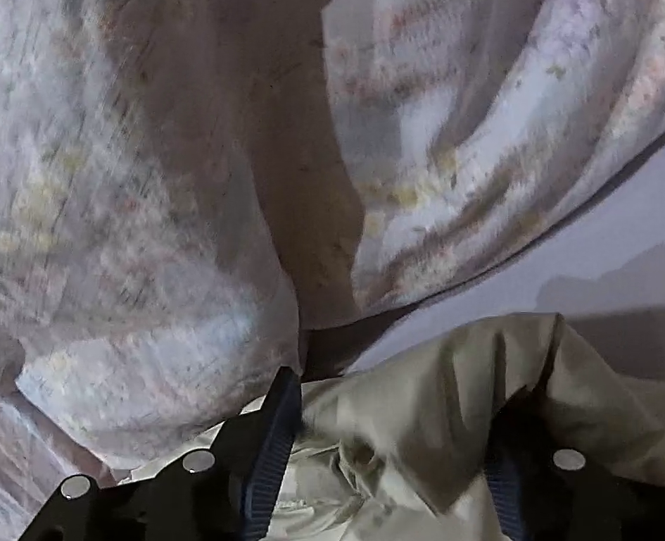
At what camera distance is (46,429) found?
266 millimetres

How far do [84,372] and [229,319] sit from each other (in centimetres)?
10.1

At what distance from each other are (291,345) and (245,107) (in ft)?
0.341

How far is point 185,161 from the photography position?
0.370ft

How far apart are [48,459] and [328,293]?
0.970 feet

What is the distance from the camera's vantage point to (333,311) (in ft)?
0.651

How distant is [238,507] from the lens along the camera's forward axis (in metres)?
0.070

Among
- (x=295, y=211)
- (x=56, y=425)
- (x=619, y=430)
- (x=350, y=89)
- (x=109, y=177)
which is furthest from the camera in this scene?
(x=56, y=425)

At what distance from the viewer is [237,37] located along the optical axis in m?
0.114

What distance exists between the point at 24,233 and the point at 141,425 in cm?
13.6

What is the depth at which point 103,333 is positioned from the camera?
0.166 meters

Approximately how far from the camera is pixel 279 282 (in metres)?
0.163

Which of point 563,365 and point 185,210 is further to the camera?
point 185,210

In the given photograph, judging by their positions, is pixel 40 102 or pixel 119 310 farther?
pixel 119 310

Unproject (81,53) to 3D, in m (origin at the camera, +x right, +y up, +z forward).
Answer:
(-0.060, 0.050, 0.080)

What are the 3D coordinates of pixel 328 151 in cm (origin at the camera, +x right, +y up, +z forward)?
(-0.2, 4.2, 15.0)

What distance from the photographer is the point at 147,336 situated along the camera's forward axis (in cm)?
17.0
